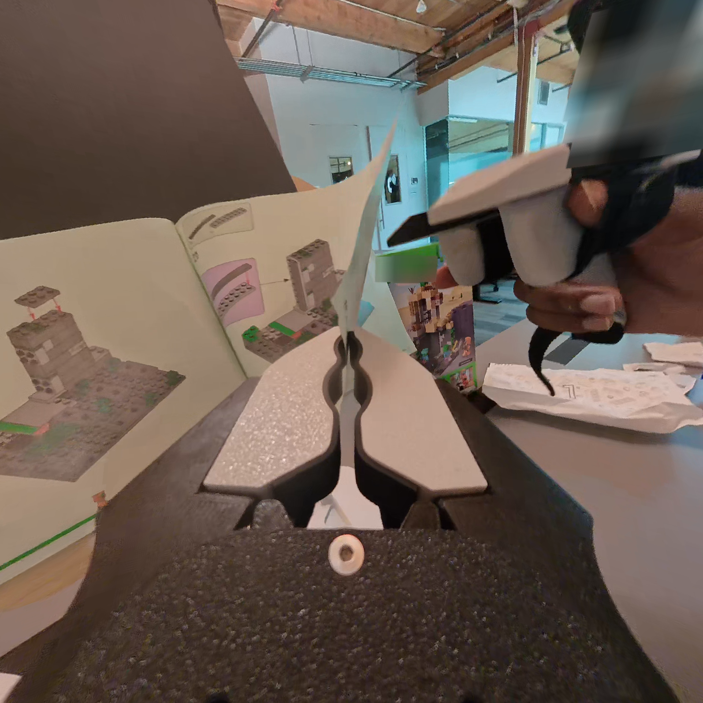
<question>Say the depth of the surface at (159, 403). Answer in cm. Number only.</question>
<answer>19.9</answer>
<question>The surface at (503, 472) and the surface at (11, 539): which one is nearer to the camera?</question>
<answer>surface at (503, 472)</answer>
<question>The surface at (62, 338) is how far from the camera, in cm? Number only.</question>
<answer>17.9</answer>
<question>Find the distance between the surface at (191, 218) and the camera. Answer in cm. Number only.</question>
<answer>22.7</answer>
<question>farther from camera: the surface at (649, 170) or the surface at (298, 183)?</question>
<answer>surface at (298, 183)</answer>
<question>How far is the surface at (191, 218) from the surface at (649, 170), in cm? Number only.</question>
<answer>26.9</answer>
